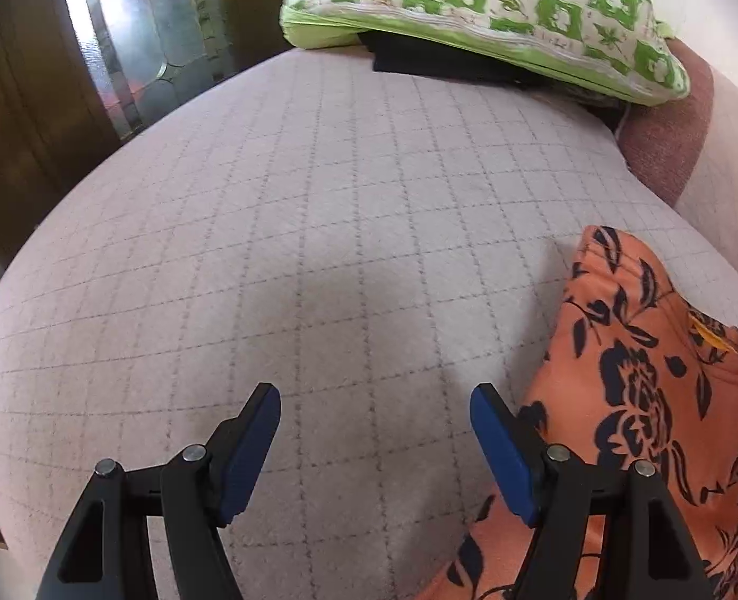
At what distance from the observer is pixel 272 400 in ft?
0.34

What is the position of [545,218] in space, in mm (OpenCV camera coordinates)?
(132, -61, 214)

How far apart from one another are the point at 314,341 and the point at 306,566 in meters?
0.11

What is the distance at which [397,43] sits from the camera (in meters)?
0.30

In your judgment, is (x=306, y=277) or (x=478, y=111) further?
(x=478, y=111)

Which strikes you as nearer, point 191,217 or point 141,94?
point 191,217

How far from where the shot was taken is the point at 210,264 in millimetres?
194

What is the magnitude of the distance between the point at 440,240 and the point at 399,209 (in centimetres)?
3.6

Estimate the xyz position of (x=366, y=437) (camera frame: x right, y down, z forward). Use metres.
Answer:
(-0.001, 0.063, 0.140)

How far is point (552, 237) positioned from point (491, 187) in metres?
0.06

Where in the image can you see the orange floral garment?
(653, 406)

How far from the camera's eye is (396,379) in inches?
6.10

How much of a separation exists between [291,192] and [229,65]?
731mm

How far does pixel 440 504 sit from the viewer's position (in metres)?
0.12

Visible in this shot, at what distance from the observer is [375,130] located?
26.6 centimetres

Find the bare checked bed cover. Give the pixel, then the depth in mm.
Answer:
(319, 215), 213 mm

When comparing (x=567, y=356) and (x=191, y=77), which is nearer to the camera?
(x=567, y=356)

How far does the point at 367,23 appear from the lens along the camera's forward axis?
278 millimetres

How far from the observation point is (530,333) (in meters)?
0.17
